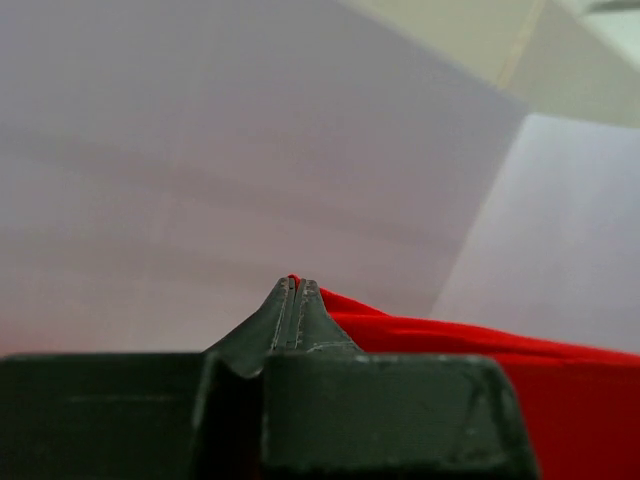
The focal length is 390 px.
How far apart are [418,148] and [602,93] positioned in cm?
68.9

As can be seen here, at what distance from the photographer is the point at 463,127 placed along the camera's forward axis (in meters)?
0.988

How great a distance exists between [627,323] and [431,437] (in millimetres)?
1052

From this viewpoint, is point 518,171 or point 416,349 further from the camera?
point 518,171

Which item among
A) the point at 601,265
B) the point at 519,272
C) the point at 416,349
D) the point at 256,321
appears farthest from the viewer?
the point at 519,272

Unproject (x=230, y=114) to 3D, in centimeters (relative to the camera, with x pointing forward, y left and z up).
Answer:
(75.6, 15.8, 25.0)

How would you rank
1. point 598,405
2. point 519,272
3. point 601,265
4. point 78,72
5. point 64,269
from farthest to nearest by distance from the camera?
point 519,272
point 601,265
point 64,269
point 78,72
point 598,405

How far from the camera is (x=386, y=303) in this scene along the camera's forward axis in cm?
112.2

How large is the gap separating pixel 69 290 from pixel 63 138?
29.4cm

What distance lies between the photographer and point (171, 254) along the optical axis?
81.8 cm

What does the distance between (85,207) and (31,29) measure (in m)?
0.289

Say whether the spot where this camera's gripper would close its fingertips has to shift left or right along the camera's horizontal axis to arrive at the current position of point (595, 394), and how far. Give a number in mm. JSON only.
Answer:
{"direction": "right", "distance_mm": 155}

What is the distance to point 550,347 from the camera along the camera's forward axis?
204 mm

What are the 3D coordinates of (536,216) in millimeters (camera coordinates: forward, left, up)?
(1021, -587, 71)

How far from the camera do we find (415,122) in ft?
3.038

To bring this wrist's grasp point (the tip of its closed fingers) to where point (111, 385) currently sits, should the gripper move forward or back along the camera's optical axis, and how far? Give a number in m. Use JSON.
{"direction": "back", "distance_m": 0.116}

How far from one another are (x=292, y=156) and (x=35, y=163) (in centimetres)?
46.8

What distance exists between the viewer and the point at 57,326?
781 millimetres

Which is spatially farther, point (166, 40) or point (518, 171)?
point (518, 171)

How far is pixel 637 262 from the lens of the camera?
0.837 metres

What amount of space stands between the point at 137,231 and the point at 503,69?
3.196 ft

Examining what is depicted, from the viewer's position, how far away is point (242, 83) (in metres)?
0.741

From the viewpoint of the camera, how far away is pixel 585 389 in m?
0.204

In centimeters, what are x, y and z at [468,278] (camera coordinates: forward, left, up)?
(112.7, -44.9, -10.0)

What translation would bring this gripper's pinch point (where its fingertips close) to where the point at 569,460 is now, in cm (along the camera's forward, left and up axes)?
(5.9, -14.3, -9.9)

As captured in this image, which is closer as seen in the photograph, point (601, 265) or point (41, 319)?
point (41, 319)

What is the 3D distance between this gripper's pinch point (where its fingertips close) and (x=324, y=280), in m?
0.858
